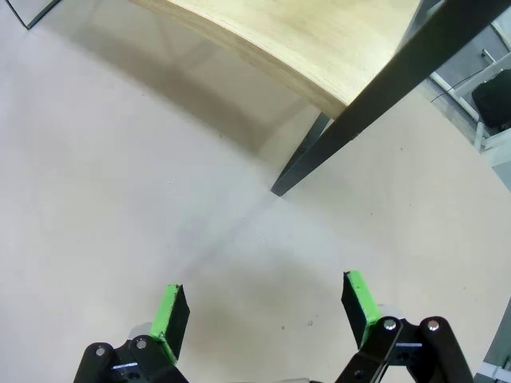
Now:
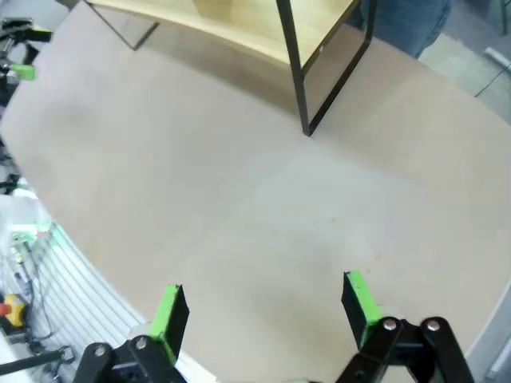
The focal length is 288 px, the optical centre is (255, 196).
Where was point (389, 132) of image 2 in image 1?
[388, 194]
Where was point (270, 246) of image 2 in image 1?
[219, 361]
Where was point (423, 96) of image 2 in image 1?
[427, 144]
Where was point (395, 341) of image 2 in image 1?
on the gripper
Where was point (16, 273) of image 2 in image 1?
out of view
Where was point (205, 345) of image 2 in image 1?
out of view
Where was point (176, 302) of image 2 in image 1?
on the gripper
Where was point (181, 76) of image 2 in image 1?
[82, 74]
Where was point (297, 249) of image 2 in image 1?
[259, 364]
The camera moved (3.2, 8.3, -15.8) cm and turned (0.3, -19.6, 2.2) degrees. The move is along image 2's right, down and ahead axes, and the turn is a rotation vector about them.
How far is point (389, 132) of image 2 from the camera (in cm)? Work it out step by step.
In image 1: (388, 194)
Lens distortion: too large to triangulate
Depth by eye ~ 37.3 cm
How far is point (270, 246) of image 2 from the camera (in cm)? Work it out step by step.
In image 1: (219, 361)
Lens distortion: too large to triangulate
Depth by eye ~ 38.3 cm
